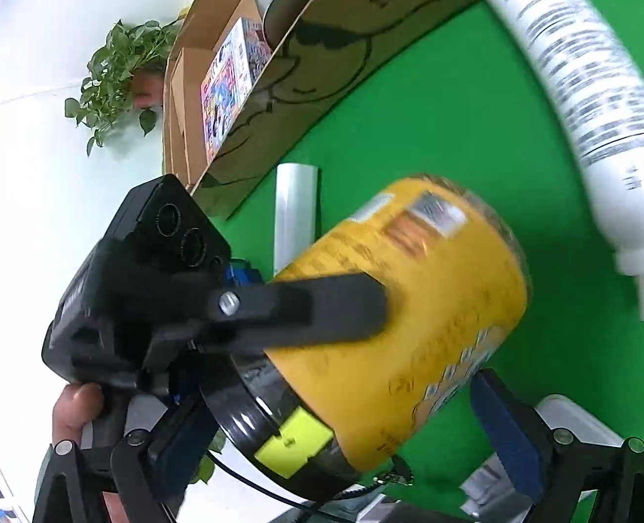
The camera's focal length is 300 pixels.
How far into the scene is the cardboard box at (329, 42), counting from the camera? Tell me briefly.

Approximately 5.4 in.

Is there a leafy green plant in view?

Yes, at the upper left.

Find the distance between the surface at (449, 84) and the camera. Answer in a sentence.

That's 4.9 in.

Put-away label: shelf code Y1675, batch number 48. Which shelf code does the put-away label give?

The shelf code is Y1675.

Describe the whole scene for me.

A black gripper is reaching around a jar with a yellow label and a dark lid over a bright green surface. A cardboard box with dark line art, a white printed tube and a silvery cylinder are nearby. A leafy plant and part of a person's hand show at the left against a white background.

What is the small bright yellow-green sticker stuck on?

The jar's dark lid

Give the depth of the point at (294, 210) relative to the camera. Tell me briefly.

8.2 in from the camera.

